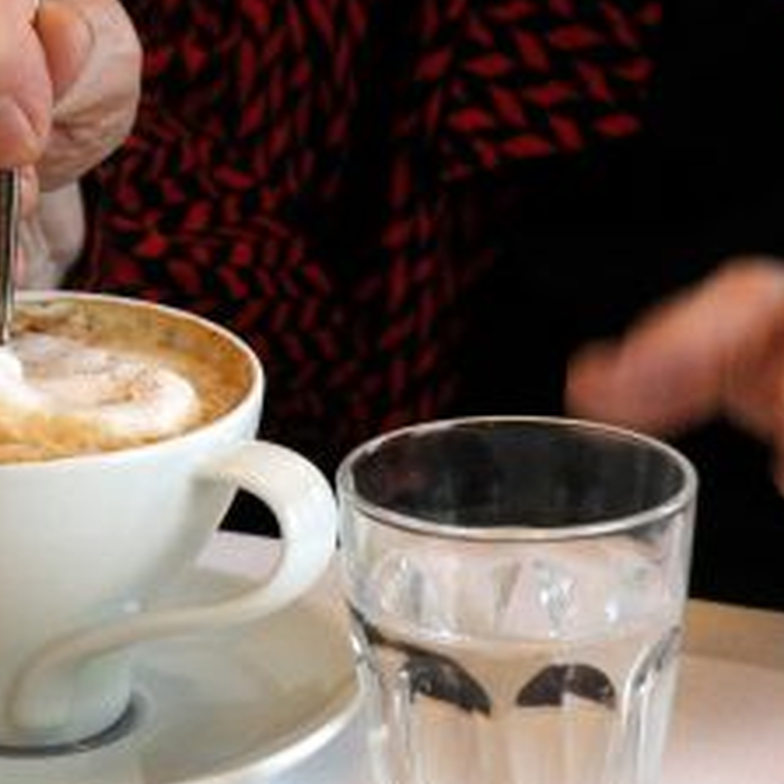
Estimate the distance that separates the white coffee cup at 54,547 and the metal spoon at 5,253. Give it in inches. 4.1in
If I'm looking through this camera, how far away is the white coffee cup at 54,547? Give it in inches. 27.9in
